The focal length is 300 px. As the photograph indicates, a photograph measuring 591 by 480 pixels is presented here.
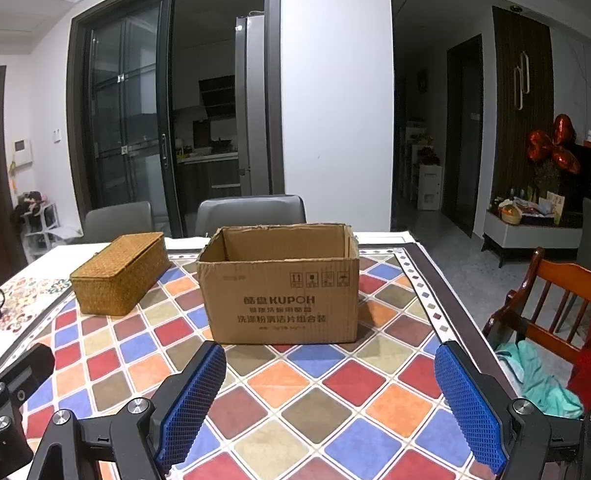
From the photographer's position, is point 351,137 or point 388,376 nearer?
point 388,376

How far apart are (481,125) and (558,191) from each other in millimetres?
955

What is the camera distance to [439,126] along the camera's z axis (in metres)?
3.249

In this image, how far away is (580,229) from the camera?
1.798 meters

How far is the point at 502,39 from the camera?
1670 mm

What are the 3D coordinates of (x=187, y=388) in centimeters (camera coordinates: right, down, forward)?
(-3.6, 4.6, 8.4)

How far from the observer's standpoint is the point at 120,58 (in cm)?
150.0

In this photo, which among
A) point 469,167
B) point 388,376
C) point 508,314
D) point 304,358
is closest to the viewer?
point 388,376

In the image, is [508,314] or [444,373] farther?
[508,314]

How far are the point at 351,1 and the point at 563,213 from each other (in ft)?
7.844

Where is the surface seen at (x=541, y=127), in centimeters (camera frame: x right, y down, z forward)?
(210.6, -104.8, 187.0)

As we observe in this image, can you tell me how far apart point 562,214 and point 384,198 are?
72.80 inches

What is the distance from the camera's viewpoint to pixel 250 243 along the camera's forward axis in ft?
1.787

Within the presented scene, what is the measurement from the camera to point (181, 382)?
0.086 meters

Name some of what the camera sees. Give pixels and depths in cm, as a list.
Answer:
- carton (279,298): 41.8 cm

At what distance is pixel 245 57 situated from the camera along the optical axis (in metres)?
1.594

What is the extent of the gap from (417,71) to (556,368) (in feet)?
12.923

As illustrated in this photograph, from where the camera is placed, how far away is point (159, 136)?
1.666 metres
